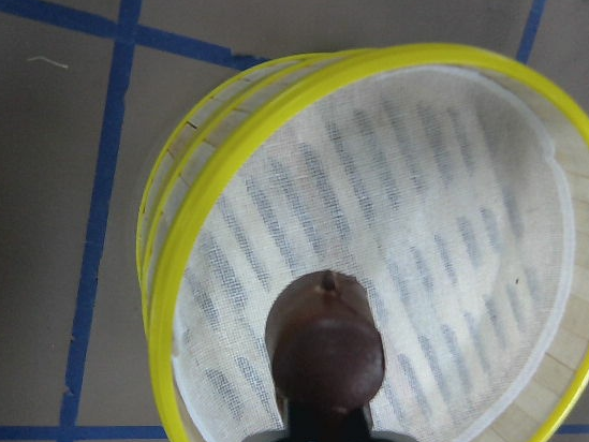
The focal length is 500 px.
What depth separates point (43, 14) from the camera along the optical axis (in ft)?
0.783

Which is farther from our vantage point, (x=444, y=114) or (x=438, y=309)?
(x=438, y=309)

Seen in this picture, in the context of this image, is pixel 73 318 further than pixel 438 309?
Yes

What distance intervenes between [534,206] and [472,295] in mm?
55

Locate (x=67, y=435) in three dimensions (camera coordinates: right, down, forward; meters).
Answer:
(-0.141, 0.133, 0.301)

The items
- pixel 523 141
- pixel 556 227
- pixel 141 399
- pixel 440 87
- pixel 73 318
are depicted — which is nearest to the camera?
pixel 440 87

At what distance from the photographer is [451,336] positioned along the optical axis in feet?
0.858

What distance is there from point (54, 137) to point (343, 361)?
0.670 ft

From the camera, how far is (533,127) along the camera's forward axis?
0.230 meters

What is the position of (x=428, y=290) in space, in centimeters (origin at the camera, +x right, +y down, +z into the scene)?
(6.7, 3.5, 24.9)

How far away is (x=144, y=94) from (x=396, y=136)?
13.5 centimetres

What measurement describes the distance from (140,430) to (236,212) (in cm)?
19.4

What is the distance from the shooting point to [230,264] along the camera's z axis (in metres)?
0.211

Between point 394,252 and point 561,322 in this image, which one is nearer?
point 394,252

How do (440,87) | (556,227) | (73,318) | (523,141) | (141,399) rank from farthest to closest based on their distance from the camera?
(141,399) > (73,318) > (556,227) > (523,141) > (440,87)

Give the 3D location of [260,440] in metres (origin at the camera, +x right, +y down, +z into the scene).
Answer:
(-0.009, 0.054, 0.122)

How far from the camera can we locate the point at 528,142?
23.7 centimetres

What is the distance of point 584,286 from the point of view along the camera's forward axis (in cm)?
25.3

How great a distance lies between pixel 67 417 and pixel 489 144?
0.938 ft

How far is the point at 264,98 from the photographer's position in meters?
0.182

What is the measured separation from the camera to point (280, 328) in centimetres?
13.1

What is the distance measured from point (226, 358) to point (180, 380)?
27 mm

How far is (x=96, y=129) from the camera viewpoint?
0.854 feet
